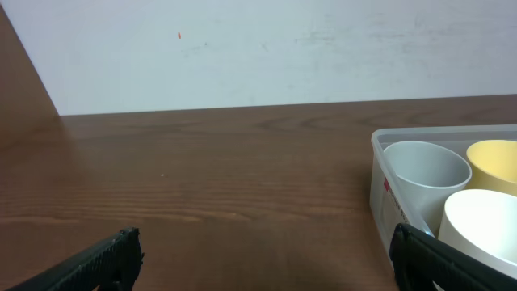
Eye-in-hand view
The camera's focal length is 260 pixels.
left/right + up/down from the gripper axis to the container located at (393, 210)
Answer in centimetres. It's 11.6 cm right and 7.7 cm down in the gripper's frame.
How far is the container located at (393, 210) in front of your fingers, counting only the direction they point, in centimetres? Around 10.7 cm to go.
